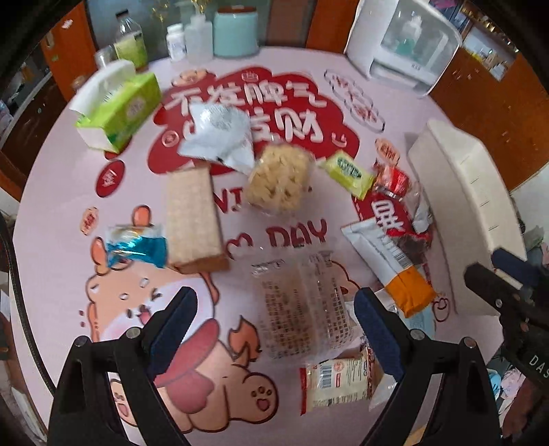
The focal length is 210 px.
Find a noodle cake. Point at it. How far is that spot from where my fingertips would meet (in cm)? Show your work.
Where the fingertips would meet: at (272, 287), depth ≈ 13.1 cm
Noodle cake: at (279, 180), depth ≈ 22.1 cm
Forward = object depth - fingertip depth = 22.1 - 13.1 = 9.0 cm
Right of the fingertips ≈ 0.7 cm
Down from the fingertips ≈ -9.0 cm
Straight-line distance = √(forward² + right² + down²) = √(9.0² + 0.7² + (-9.0)²) = 12.7 cm
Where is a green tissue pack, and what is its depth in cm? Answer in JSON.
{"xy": [118, 113], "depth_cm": 20.3}
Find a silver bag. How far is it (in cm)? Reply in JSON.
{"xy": [218, 136], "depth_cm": 20.1}
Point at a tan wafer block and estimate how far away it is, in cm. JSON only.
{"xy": [194, 220], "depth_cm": 21.1}
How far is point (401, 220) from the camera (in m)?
0.259
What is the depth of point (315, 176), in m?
0.263
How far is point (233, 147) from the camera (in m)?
0.218
